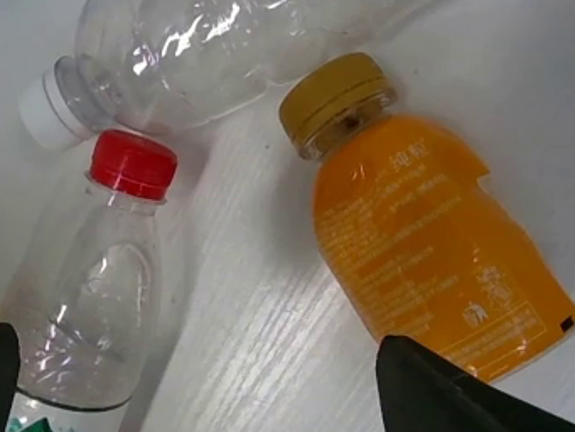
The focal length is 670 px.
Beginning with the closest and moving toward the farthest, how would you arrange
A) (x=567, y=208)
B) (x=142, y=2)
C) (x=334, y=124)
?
(x=334, y=124), (x=567, y=208), (x=142, y=2)

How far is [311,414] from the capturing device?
0.279m

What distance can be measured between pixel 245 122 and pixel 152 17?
5.8cm

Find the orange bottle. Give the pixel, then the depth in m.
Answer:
(432, 240), 0.211 m

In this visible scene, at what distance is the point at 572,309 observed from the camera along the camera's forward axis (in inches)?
8.20

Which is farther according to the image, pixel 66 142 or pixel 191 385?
pixel 191 385

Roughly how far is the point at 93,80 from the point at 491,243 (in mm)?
161

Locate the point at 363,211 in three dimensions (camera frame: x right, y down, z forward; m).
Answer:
(0.024, -0.001, 0.220)

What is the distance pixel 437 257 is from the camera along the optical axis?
21.0cm

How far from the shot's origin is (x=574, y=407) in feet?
0.847

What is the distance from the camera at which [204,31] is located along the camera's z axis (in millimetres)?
275

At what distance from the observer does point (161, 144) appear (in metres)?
0.283

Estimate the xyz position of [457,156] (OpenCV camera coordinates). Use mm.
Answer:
(55, -19, 225)

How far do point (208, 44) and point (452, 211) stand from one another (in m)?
0.126

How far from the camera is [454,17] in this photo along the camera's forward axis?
0.844 ft

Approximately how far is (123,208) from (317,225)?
0.083 meters

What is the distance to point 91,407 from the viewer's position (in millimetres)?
245

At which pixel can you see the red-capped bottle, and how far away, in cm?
[78,368], 24.4 cm

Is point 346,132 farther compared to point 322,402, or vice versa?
point 322,402
